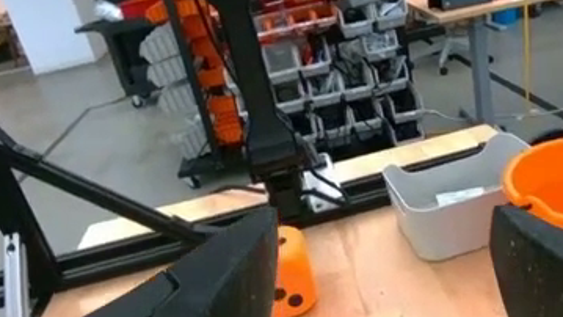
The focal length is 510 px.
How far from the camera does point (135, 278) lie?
74.4cm

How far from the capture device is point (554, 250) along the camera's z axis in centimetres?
7.7

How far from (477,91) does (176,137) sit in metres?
1.743

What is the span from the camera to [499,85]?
10.689ft

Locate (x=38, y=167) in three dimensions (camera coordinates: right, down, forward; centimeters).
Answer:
(-31.2, 1.0, 68.8)

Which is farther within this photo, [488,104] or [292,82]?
[488,104]

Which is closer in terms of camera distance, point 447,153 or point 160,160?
point 447,153

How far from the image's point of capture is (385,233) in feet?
2.260

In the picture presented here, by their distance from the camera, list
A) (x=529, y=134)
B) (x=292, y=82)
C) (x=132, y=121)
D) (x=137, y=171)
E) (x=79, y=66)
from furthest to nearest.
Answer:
(x=79, y=66) → (x=132, y=121) → (x=137, y=171) → (x=529, y=134) → (x=292, y=82)

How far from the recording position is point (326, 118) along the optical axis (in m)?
2.376

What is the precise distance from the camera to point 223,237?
89 mm

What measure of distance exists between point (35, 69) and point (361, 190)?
536.2 centimetres

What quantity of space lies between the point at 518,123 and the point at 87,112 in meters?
3.536

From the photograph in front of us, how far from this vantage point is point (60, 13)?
5.112 meters

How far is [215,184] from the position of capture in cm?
277.8

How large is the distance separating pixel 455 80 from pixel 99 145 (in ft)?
8.528

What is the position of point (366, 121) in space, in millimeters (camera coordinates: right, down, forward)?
(408, -176, 2379)
